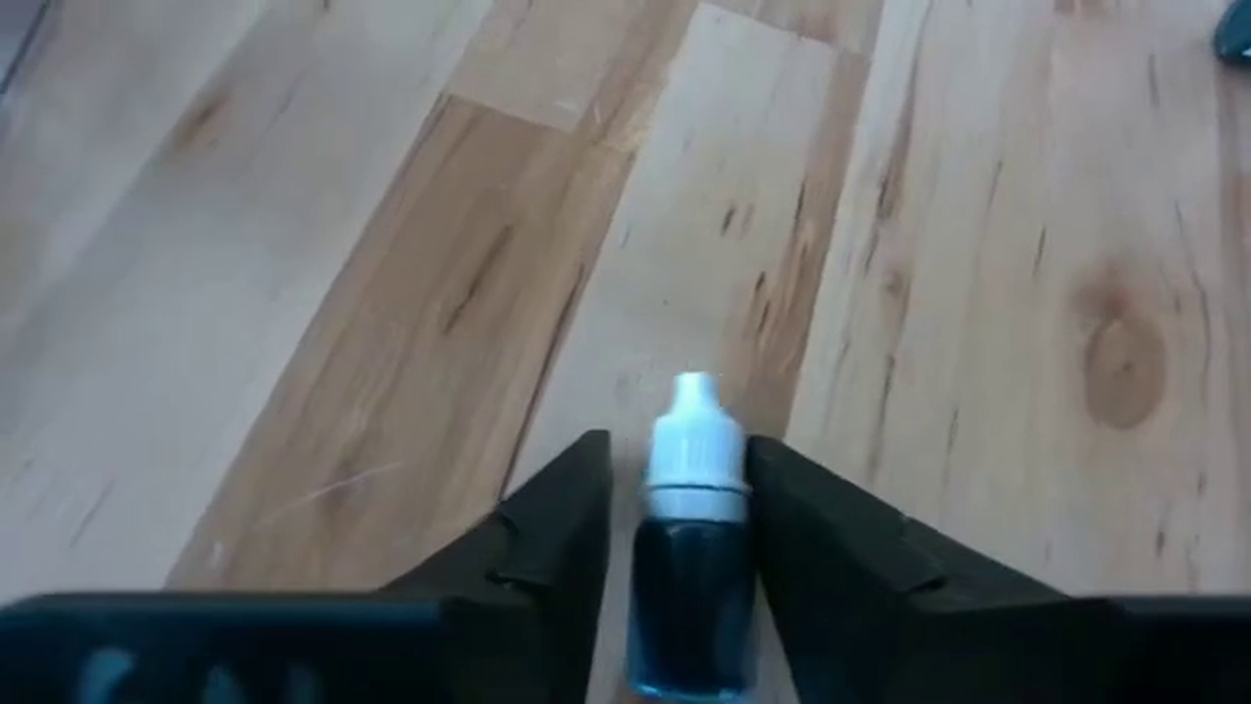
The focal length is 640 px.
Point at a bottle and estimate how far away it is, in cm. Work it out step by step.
Pixel: (692, 583)
Opposite edges: (636, 537), (749, 537)
Apparent span = 749 - 636 = 113 px
Real span ≈ 1.6 cm
Depth = focal length * real span / apparent span = 640 * 1.6 / 113 = 9.1 cm
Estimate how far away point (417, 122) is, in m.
0.117
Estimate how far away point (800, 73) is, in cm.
13.1
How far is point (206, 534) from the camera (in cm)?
9.2
